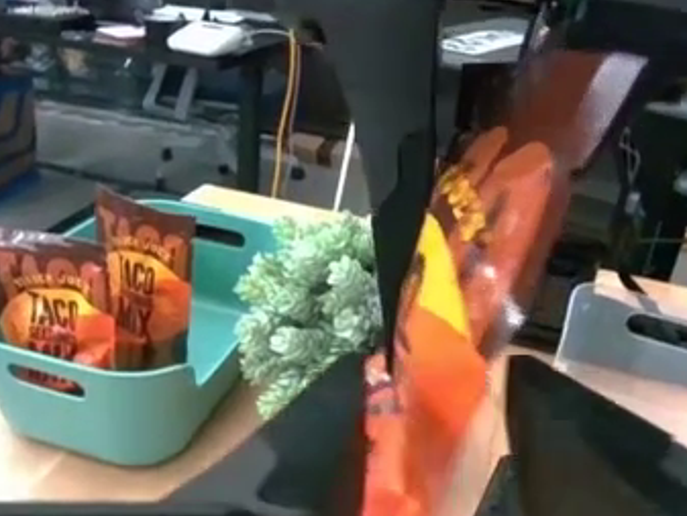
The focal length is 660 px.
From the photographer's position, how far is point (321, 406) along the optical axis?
0.275 feet

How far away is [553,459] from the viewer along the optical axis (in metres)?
0.082

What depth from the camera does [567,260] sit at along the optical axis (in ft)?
1.616

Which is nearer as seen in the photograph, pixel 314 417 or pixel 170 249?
pixel 314 417

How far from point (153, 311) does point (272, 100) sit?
8.360 feet

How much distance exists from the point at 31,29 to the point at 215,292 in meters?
1.767

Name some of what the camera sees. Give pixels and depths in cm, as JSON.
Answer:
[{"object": "teal basket", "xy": [100, 378], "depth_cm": 33.3}, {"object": "fuzzy green plant", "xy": [316, 306], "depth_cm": 35.3}]

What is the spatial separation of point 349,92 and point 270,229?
0.386m

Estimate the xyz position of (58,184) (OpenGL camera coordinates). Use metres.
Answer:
(-1.259, 0.323, -2.950)

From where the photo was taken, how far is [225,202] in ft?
2.383

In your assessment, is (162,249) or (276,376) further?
(162,249)

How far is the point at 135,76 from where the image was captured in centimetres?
357.6

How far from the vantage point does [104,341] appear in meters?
0.371

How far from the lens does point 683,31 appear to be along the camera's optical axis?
108 millimetres

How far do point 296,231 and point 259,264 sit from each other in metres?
0.029

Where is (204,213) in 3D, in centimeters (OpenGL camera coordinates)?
(-10.7, 3.5, -51.7)

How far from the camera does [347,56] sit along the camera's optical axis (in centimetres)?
11.5

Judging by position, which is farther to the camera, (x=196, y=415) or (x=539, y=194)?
(x=196, y=415)
